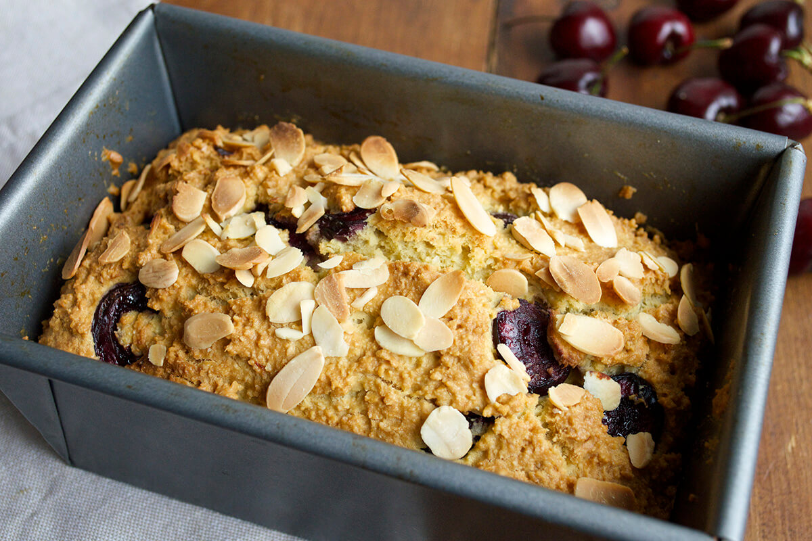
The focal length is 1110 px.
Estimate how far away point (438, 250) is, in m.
0.31
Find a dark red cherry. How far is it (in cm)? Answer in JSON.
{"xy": [705, 98], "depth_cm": 40.4}
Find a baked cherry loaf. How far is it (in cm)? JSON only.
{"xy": [401, 308], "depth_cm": 29.8}
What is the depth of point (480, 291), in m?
0.30
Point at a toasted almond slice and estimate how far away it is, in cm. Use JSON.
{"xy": [295, 381], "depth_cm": 29.4}
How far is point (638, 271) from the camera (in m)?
0.32
